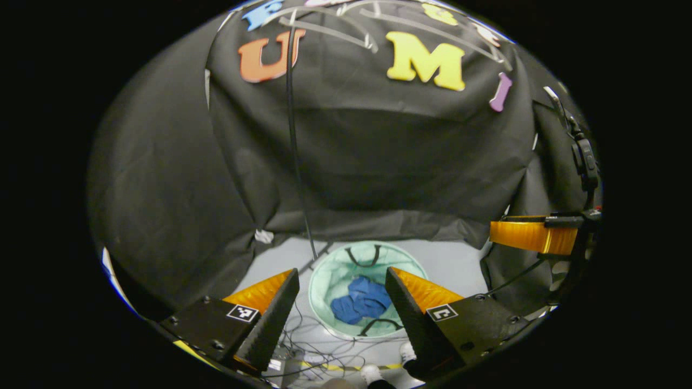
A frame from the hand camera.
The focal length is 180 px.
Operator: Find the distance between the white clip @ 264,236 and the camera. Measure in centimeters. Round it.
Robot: approx. 97cm
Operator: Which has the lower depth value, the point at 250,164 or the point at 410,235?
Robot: the point at 250,164
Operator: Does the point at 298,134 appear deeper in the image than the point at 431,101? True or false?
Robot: true
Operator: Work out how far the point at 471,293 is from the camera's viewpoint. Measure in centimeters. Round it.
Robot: approx. 64cm
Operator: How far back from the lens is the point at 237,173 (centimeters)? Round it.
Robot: approx. 73cm
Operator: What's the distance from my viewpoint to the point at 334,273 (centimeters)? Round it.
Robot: approx. 55cm
